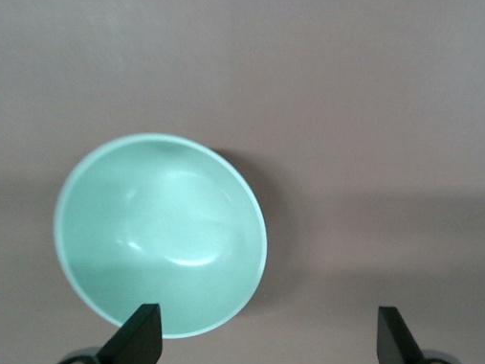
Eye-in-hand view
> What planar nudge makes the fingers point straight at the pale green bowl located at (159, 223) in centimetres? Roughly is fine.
I'd say 9cm left and 1cm up.
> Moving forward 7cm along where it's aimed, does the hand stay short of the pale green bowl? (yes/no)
yes
